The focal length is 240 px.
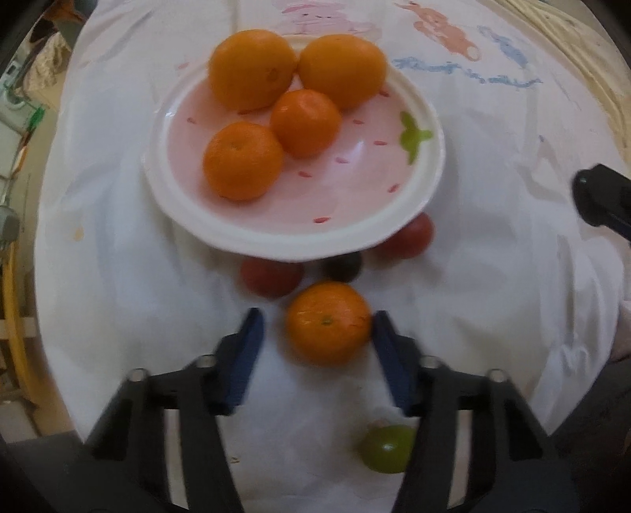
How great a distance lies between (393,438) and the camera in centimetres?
9.3

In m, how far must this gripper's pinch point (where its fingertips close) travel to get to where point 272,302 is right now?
0.025

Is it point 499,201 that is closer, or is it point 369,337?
point 369,337

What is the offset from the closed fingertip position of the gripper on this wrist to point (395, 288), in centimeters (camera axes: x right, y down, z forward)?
(4.5, -1.5, 0.4)

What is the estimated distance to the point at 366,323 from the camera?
110mm

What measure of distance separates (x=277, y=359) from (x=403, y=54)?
276 millimetres

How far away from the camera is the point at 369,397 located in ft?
0.379

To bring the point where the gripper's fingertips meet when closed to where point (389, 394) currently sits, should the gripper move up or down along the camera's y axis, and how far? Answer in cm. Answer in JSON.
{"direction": "down", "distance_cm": 4.4}

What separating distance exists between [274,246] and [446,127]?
6.12 inches

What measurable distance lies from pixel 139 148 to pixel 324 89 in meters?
0.136

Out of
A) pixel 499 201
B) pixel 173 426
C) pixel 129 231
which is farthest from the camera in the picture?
pixel 499 201

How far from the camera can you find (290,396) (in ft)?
0.377

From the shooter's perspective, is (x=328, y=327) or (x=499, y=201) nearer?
(x=328, y=327)

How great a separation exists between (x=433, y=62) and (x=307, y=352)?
10.77 inches

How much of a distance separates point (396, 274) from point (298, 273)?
57 mm

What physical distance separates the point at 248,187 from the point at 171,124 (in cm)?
8.3

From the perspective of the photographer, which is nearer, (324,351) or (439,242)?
(324,351)

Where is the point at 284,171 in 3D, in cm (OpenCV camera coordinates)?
(-2.0, -5.1, 14.5)

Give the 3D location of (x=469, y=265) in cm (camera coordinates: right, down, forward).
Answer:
(9.8, 0.8, 13.4)

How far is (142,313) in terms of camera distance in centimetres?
11.0

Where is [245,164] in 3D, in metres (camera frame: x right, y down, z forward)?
(-0.036, -0.044, 0.113)

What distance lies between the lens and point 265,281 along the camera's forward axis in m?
0.119

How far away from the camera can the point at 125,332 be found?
0.101 metres

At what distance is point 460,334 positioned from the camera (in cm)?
12.1

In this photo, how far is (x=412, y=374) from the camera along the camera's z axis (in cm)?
7.2

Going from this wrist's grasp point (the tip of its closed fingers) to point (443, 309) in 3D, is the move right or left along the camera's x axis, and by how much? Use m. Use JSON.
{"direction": "right", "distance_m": 0.076}

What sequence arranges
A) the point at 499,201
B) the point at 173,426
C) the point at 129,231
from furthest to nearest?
the point at 499,201 → the point at 129,231 → the point at 173,426
